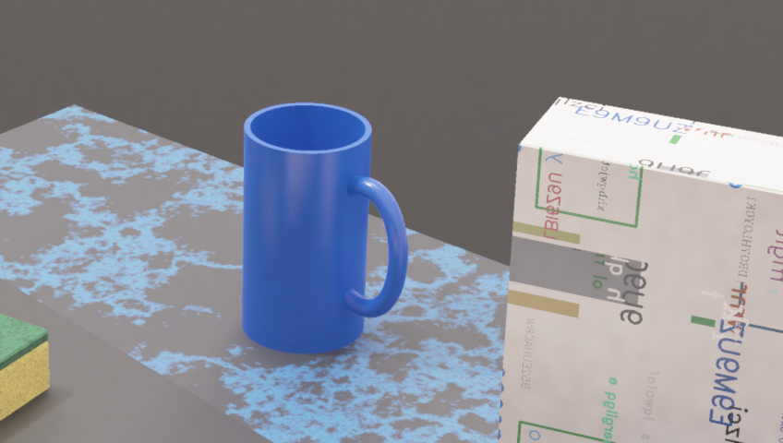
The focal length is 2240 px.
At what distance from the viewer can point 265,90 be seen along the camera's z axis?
11.709ft

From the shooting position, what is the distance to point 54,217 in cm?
130.4

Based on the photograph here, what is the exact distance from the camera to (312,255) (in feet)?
3.75

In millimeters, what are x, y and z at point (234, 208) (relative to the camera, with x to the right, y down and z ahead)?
(-93, -8, 1325)

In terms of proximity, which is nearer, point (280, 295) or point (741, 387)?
point (741, 387)

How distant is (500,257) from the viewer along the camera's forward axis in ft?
10.06

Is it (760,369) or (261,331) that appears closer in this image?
(760,369)

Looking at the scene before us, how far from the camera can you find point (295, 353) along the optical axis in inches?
46.01

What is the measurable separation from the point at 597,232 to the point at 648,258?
2.5 cm

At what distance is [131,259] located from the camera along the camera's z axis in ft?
4.13

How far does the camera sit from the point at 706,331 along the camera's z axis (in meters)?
0.96

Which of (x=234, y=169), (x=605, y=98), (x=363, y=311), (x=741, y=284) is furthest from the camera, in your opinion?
(x=605, y=98)

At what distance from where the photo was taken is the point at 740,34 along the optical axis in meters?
3.89

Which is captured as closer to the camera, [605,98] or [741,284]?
[741,284]

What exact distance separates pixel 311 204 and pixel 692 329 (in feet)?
0.81

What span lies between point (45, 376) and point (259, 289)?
4.81 inches

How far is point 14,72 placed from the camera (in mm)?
3596

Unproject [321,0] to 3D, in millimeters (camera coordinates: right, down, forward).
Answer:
(-123, -391, 3956)

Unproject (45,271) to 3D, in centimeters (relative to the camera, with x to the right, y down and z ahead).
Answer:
(-19.2, 2.8, 124.1)

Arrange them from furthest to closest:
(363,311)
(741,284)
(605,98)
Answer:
(605,98) > (363,311) > (741,284)

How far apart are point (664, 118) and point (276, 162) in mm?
225

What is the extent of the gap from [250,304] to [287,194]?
0.07 metres

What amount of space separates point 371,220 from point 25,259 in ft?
0.67
